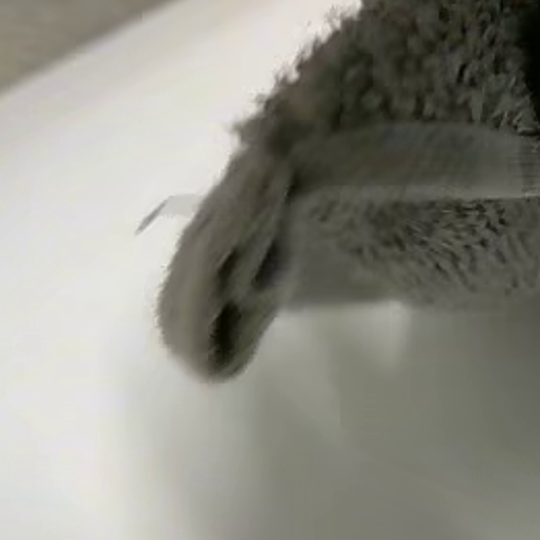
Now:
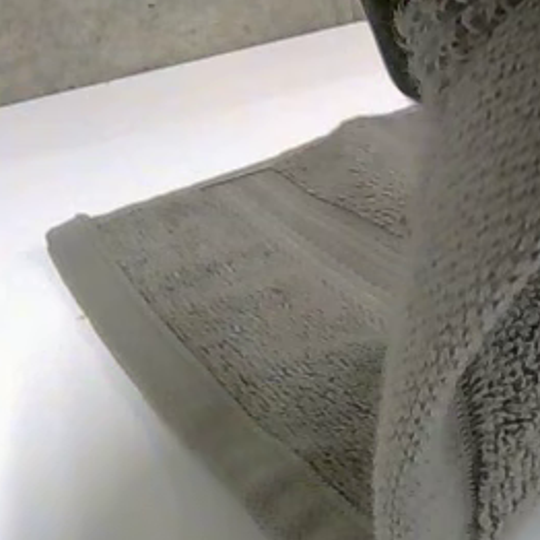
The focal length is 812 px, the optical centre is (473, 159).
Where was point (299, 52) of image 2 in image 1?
[97, 59]
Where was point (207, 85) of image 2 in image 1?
[3, 123]
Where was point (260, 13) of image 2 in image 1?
[45, 30]
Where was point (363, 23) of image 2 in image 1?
[162, 10]
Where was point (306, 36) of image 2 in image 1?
[103, 40]
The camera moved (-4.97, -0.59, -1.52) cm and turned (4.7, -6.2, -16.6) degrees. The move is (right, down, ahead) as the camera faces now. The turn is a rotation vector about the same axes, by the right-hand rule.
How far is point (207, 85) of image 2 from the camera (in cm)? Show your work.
In image 1: (3, 123)
Lens distortion: too large to triangulate
Depth ≈ 59.6 cm
